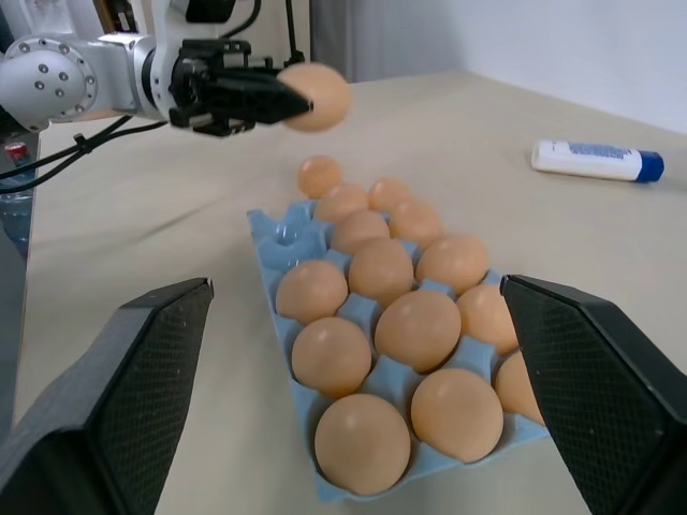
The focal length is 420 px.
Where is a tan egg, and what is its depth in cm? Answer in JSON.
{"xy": [361, 433], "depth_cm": 17.2}
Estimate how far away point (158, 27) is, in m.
0.273
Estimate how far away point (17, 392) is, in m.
0.234
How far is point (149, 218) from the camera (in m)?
0.392
